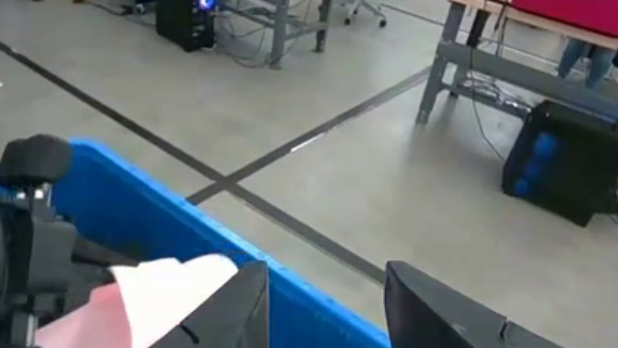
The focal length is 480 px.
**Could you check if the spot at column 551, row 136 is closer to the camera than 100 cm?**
No

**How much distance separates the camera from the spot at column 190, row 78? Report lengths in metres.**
3.378 m

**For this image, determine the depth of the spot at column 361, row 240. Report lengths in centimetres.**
224.6 cm

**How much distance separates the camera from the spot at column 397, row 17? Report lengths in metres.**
5.168 m

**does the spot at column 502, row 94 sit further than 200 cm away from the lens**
Yes

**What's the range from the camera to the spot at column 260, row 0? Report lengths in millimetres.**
3810 mm

